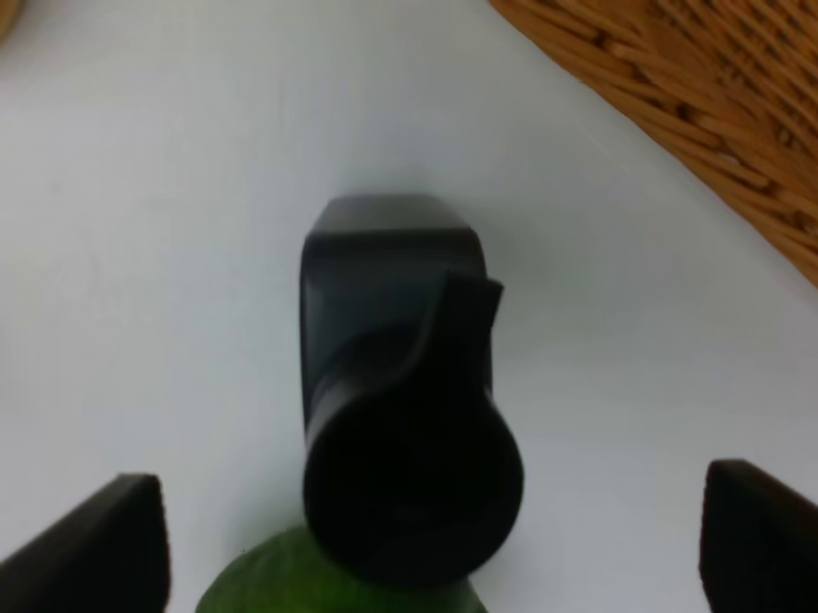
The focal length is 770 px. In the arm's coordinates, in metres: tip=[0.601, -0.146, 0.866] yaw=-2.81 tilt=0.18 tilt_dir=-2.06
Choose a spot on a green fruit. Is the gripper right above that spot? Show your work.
Green fruit: at (285, 575)
Going straight down, the gripper lands at: (433, 491)
Offset right in the picture ≈ -0.029 m
Offset up in the picture ≈ -0.072 m
Picture right, in the arm's axes = (cos(yaw), sin(yaw)) = (cos(-2.81), sin(-2.81)) = (-0.946, -0.326)
Picture up, in the arm's axes = (-sin(yaw), cos(yaw)) = (0.326, -0.946)
Move = offset right × picture right + offset up × picture up = -0.029 × (-0.946, -0.326) + (-0.072) × (0.326, -0.946) = (0.004, 0.078) m
Target = tip + move = (0.601, -0.146) + (0.004, 0.078) = (0.605, -0.068) m
Length of the move = √(0.004² + 0.078²) = 0.078 m
Lined up (within 0.02 m)? 0.078 ≥ 0.02, so no
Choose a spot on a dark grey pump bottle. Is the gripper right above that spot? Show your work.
Dark grey pump bottle: at (413, 475)
Going straight down, the gripper lands at: (433, 491)
Offset right in the picture ≈ -0.003 m
Offset up in the picture ≈ 0.002 m
Picture right, in the arm's axes = (cos(yaw), sin(yaw)) = (cos(-2.81), sin(-2.81)) = (-0.946, -0.326)
Picture up, in the arm's axes = (-sin(yaw), cos(yaw)) = (0.326, -0.946)
Move = offset right × picture right + offset up × picture up = -0.003 × (-0.946, -0.326) + 0.002 × (0.326, -0.946) = (0.003, -0.001) m
Target = tip + move = (0.601, -0.146) + (0.003, -0.001) = (0.604, -0.147) m
Length of the move = √(0.003² + (-0.001)²) = 0.003 m
Lined up (within 0.02 m)? 0.003 < 0.02, so yes
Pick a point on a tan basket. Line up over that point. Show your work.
Tan basket: at (750, 130)
Going straight down, the gripper lands at: (433, 491)
Offset right in the picture ≈ 0.099 m
Offset up in the picture ≈ 0.051 m
Picture right, in the arm's axes = (cos(yaw), sin(yaw)) = (cos(-2.81), sin(-2.81)) = (-0.946, -0.326)
Picture up, in the arm's axes = (-sin(yaw), cos(yaw)) = (0.326, -0.946)
Move = offset right × picture right + offset up × picture up = 0.099 × (-0.946, -0.326) + 0.051 × (0.326, -0.946) = (-0.077, -0.081) m
Target = tip + move = (0.601, -0.146) + (-0.077, -0.081) = (0.524, -0.227) m
Length of the move = √((-0.077)² + (-0.081)²) = 0.112 m
Lined up before moving (within 0.02 m)? 0.112 ≥ 0.02, so no
